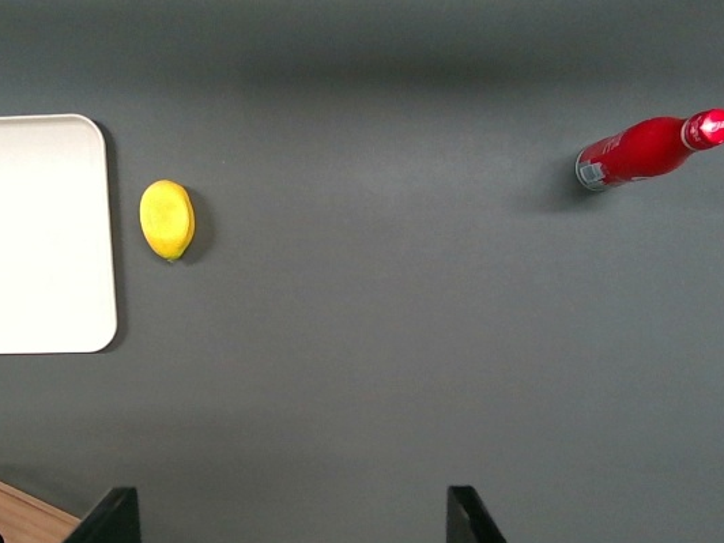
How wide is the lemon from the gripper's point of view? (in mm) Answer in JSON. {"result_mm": 56}
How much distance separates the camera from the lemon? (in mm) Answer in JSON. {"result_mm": 557}
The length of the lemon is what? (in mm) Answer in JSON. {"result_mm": 84}
